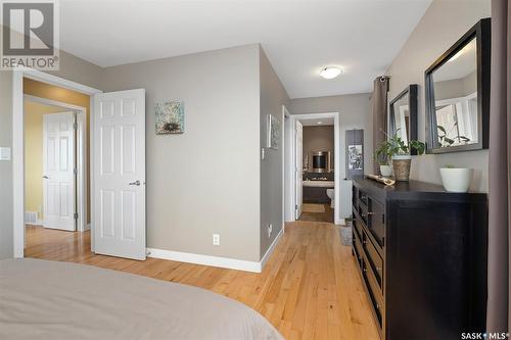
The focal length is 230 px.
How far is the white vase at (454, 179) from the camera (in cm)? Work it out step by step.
Opposite edges: (440, 177), (472, 177)
Actual size ≈ 17.5 cm
Size in the image = 472 − 440 = 32 px
Distance from the camera = focal length × actual size / size in the image = 230 × 17.5 / 32 = 125.8 cm
